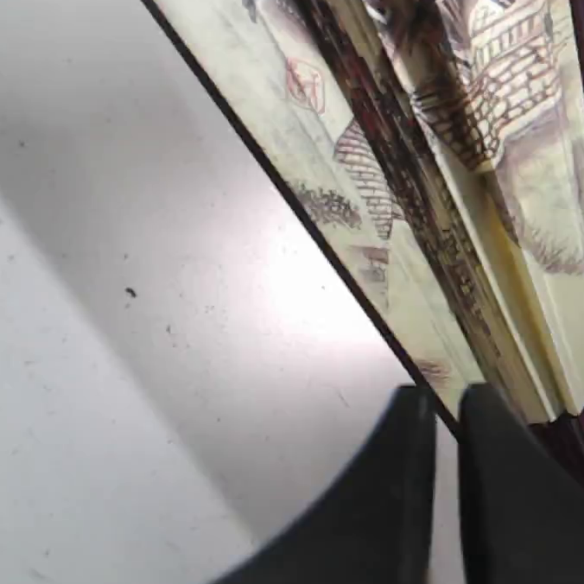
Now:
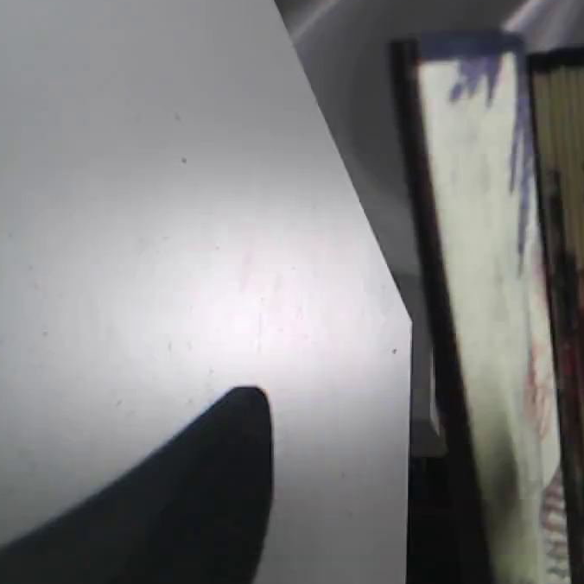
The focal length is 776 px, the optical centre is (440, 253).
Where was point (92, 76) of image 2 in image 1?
out of view
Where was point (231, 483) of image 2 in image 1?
on the gripper
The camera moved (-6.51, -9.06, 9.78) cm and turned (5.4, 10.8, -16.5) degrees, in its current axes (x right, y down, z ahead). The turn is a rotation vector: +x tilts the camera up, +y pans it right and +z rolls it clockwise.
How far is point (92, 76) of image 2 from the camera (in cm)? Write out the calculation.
Same point in image 1: out of view, so can't triangulate
Depth ≈ 20.2 cm
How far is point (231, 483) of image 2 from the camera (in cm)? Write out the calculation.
Same point in image 1: it moves with the camera, so can't triangulate
Depth ≈ 9.8 cm
